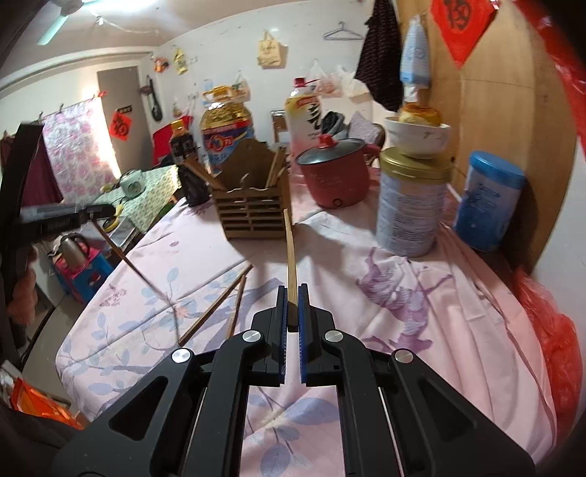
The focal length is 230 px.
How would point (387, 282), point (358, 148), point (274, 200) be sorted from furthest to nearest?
point (358, 148), point (274, 200), point (387, 282)

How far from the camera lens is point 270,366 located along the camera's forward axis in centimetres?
6.4

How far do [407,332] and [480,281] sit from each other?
0.558 ft

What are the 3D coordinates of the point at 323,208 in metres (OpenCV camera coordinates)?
(0.073, -0.064, 0.541)

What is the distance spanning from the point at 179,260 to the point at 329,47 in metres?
2.535

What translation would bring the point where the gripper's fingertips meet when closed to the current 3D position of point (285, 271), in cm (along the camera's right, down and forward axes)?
(-1.5, 2.7, 26.2)

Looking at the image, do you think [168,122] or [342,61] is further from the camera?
[168,122]

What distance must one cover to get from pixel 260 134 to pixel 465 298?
2719 millimetres

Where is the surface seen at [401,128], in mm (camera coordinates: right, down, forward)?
(162, -158, 282)

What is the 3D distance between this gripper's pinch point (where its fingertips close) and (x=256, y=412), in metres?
0.187

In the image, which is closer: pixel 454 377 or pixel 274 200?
pixel 454 377

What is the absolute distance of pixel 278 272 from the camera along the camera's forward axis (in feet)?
1.284

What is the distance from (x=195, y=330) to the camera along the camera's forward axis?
301 millimetres

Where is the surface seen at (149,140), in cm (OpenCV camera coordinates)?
(-207.2, -135.2, 254.7)

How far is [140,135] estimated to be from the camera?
236.7 cm

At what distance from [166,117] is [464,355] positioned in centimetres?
352.9

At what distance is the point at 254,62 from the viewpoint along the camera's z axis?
198.4 centimetres

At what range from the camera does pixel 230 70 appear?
2.067 metres

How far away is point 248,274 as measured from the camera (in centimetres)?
39.2

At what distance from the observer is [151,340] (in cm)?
28.1

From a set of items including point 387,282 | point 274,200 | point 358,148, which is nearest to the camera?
point 387,282

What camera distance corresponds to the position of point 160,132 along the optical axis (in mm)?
2435

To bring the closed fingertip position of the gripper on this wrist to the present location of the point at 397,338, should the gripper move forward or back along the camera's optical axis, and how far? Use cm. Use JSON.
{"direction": "forward", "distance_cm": 12.7}

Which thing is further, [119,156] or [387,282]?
[119,156]

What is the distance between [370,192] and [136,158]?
310.2 centimetres

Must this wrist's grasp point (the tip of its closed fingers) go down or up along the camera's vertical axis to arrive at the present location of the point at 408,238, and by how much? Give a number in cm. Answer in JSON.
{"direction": "up", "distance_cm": 3.0}

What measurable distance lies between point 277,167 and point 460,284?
0.363 metres
